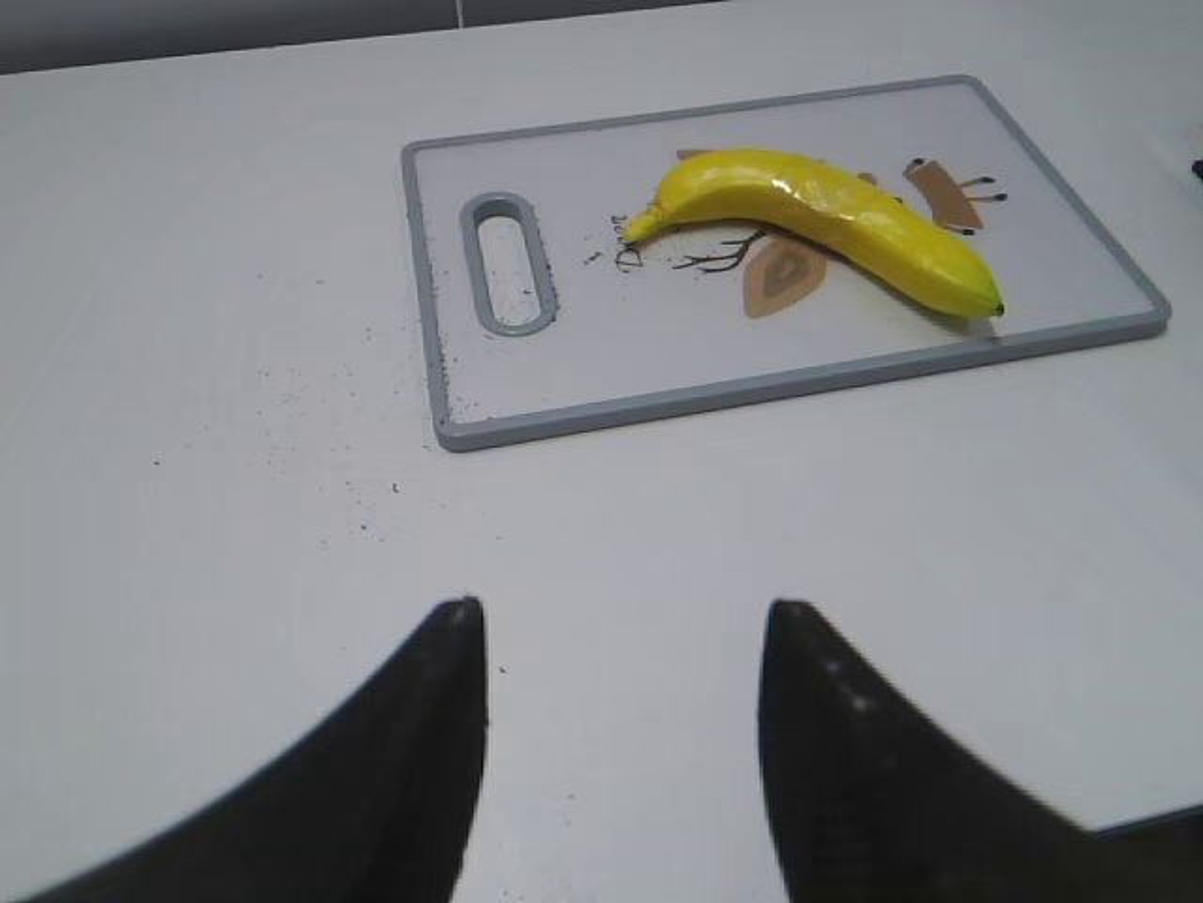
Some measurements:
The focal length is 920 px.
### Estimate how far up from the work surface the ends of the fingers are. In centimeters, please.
21.8 centimetres

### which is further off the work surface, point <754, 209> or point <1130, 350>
point <754, 209>

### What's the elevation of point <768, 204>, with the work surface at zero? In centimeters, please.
2.8 centimetres

